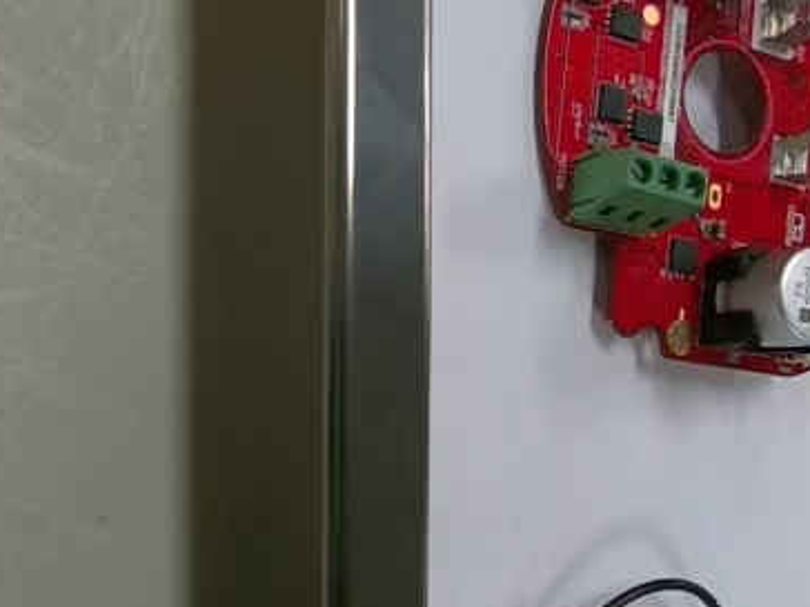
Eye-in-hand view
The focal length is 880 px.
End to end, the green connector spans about 21 millimeters.
